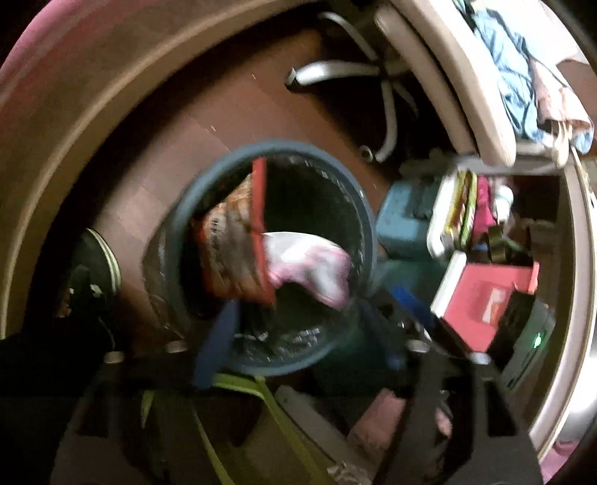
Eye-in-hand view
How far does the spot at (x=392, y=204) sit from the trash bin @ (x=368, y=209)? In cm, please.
50.7 cm.
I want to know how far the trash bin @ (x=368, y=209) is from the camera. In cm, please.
30.3 cm.
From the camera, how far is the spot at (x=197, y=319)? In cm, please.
20.7 cm.
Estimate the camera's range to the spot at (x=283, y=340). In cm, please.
30.5 cm.
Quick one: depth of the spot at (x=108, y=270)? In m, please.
0.335 m.
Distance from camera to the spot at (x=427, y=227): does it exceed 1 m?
Nope.
